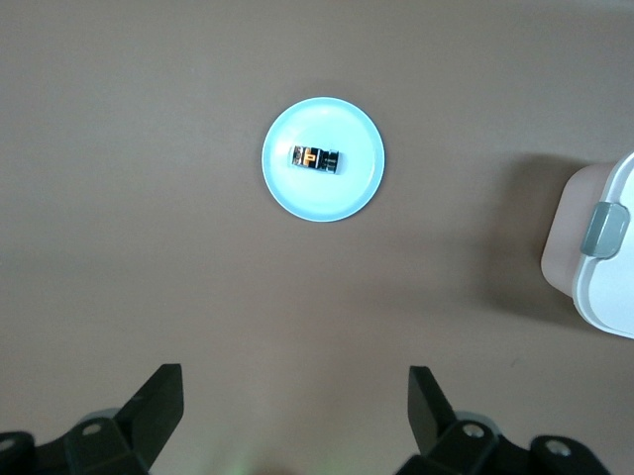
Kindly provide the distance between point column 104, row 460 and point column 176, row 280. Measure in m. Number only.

0.58

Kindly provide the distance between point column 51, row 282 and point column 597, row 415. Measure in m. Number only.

0.95

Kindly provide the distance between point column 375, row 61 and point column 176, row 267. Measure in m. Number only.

0.45

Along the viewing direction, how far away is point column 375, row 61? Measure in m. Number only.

0.57

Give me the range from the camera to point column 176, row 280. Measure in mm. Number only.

637

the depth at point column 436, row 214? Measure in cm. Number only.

60

